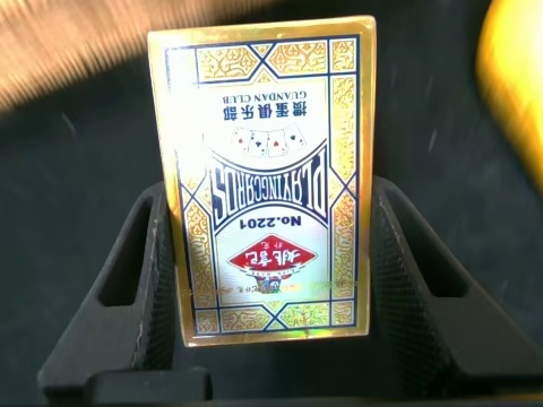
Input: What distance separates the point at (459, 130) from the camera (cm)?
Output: 18.9 centimetres
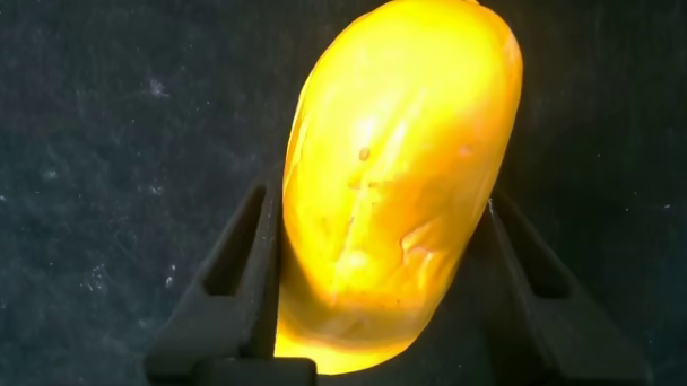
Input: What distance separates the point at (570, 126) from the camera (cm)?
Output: 12.0 centimetres
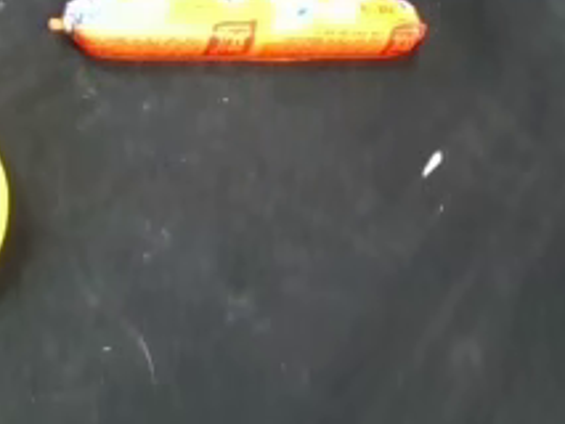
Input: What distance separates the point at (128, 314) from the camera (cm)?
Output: 30.4 centimetres
